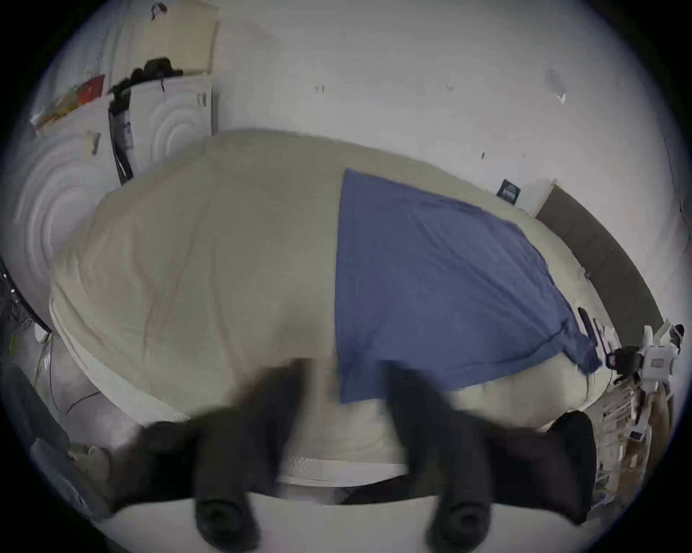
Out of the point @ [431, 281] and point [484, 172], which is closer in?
the point @ [431, 281]
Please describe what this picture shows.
A wide-angle view shows a blue cloth spread over part of a bed with a beige cover against a pale wall, with blurred dark gripper parts in the foreground and assorted items at the sides.
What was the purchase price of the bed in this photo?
The photo cannot show that.
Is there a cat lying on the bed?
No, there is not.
